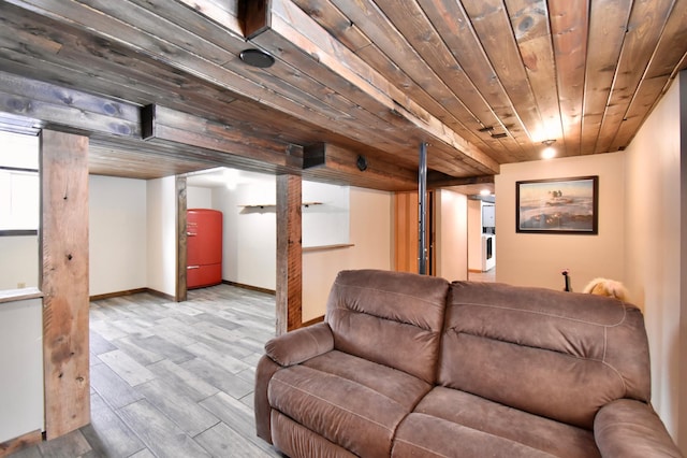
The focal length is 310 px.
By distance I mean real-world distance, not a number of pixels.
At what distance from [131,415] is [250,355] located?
1138mm

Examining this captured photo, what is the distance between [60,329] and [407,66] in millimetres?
2653

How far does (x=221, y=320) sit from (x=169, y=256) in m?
1.85

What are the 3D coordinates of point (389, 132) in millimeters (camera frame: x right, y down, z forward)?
(357, -753, 2457)

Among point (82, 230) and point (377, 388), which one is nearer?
point (377, 388)

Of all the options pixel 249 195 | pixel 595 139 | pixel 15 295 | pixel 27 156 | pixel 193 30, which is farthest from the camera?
pixel 249 195

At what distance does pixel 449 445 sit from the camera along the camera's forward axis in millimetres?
1266

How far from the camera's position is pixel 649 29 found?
4.47ft

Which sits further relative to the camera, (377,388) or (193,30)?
(377,388)

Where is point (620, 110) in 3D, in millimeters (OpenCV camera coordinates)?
(2081, -890, 2352)

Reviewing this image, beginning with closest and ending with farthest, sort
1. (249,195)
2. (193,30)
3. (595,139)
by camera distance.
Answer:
(193,30) → (595,139) → (249,195)

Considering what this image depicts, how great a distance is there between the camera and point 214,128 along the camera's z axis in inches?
97.1

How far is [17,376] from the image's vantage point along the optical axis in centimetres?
192

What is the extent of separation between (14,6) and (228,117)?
4.25ft

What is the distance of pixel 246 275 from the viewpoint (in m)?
6.33

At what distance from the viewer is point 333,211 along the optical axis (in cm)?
498

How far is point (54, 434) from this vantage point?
6.57ft

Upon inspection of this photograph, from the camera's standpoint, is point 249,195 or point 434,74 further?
point 249,195

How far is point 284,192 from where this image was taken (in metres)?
3.50

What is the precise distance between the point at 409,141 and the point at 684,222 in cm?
176

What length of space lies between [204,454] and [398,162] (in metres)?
3.61

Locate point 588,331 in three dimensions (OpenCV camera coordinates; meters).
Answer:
(1.21, 0.50, 1.54)

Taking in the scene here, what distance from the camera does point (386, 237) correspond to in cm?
557
